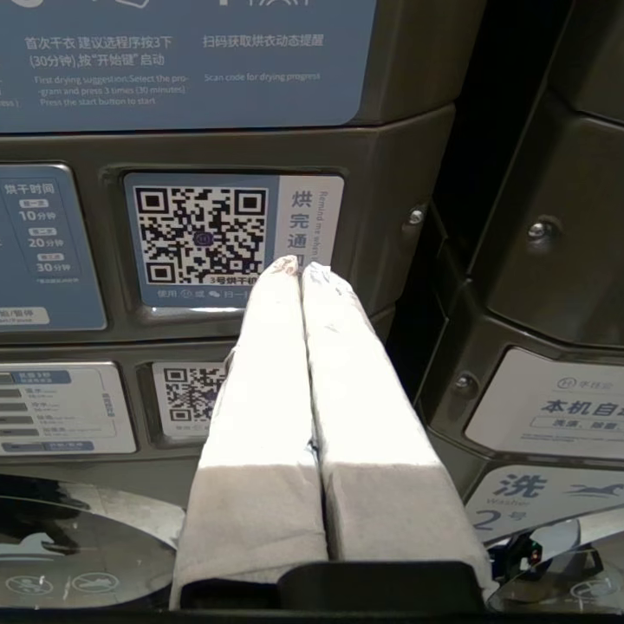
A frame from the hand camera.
Prompt: Going by the picture alone, is the QR sticker up or down from the QR label? One word.
Response: up

Prompt: Does the QR sticker span less than 130 mm in width?
Response: yes

